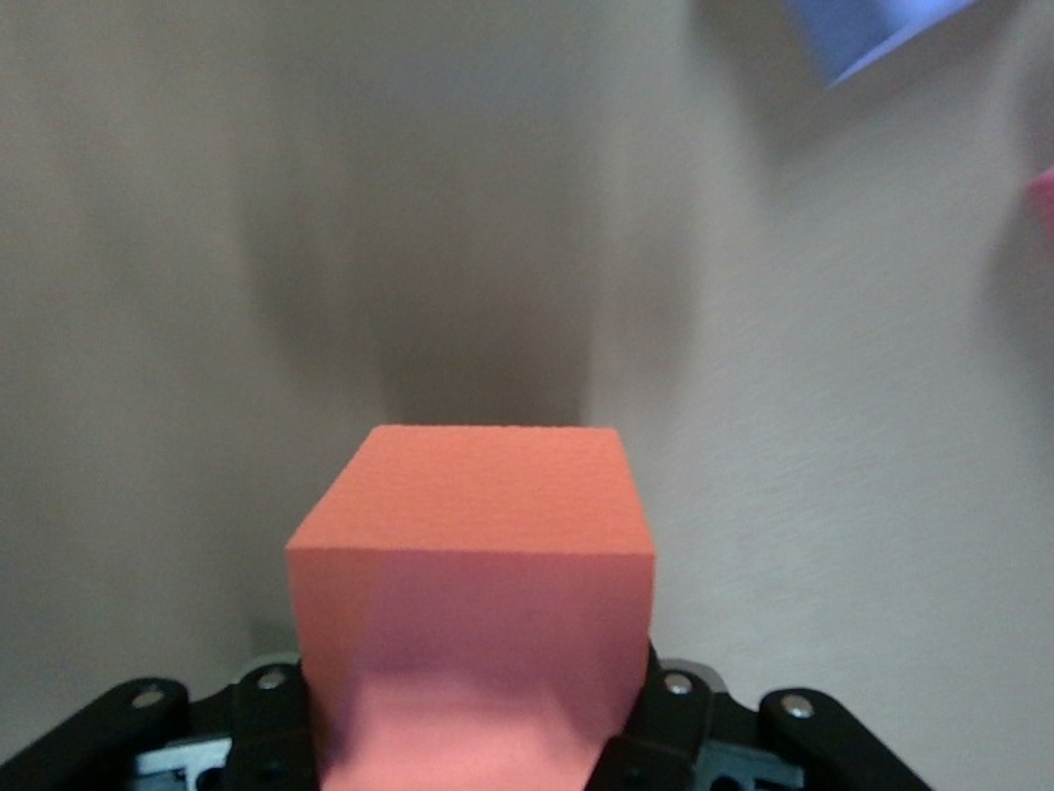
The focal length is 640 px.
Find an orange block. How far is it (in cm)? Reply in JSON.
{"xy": [473, 564], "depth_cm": 9.8}
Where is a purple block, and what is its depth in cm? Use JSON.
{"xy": [850, 33], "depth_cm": 14.4}
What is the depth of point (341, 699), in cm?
10.7
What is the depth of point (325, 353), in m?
0.223
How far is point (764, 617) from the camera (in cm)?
21.9
